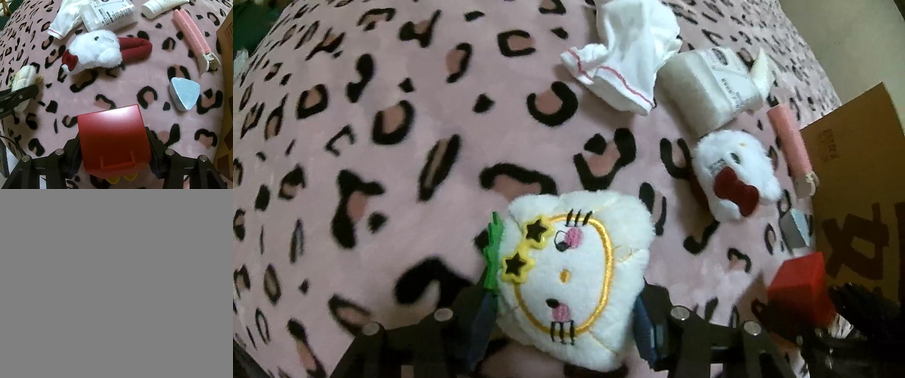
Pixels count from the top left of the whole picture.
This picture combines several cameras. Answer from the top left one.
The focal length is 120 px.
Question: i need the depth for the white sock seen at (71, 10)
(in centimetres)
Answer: 16.3 cm

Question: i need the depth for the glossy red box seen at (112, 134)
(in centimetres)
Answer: 8.2 cm

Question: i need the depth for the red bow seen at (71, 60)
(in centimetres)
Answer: 12.7 cm

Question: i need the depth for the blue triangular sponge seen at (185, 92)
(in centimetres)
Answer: 12.5 cm

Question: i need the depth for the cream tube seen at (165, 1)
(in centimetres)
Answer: 13.9 cm

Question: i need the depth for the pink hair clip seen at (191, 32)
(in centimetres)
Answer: 12.9 cm

